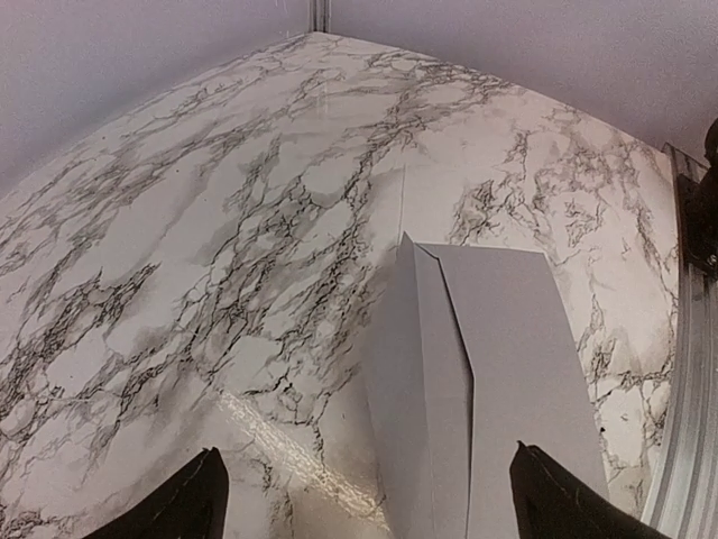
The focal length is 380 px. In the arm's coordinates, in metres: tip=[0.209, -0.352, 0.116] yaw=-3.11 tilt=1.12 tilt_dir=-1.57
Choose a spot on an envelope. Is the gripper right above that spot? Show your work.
Envelope: at (472, 367)
Going straight down, the gripper lands at: (359, 507)
Error right in the picture ≈ 0.070 m
Error up in the picture ≈ 0.081 m
Picture right, in the arm's axes = (cos(yaw), sin(yaw)) = (cos(-3.11), sin(-3.11)) = (-1.000, -0.032)
Picture up, in the arm's axes = (-sin(yaw), cos(yaw)) = (0.032, -1.000)
Move = error right · picture right + error up · picture up = 0.070 · (-1.000, -0.032) + 0.081 · (0.032, -1.000) = (-0.067, -0.083) m
Target = tip + move = (0.209, -0.352) + (-0.067, -0.083) = (0.142, -0.435) m
Length of the move = √((-0.067)² + (-0.083)²) = 0.107 m
Lined up (within 0.02 m)? 0.107 ≥ 0.02, so no
